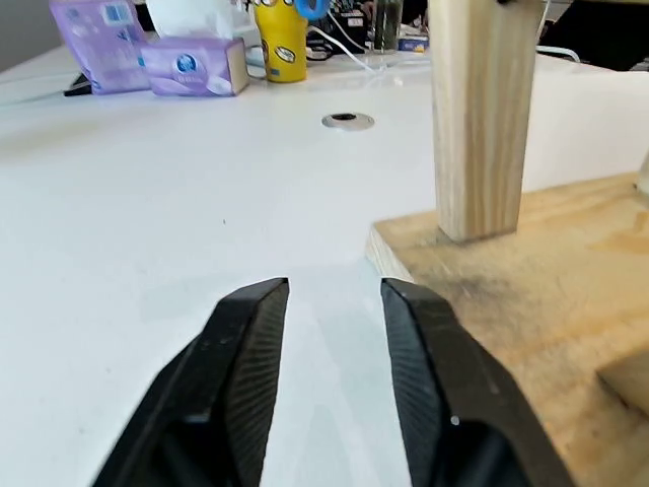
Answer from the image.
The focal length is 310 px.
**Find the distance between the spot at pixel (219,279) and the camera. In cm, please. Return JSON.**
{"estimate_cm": 16.4}

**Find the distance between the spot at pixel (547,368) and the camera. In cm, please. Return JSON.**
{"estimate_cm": 10.2}

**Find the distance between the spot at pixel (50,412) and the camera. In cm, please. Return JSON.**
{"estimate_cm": 11.3}

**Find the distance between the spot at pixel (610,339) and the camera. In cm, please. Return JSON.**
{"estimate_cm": 10.9}

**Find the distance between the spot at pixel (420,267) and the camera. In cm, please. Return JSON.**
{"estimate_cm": 13.5}

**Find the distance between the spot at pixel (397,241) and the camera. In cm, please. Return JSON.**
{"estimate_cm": 15.0}

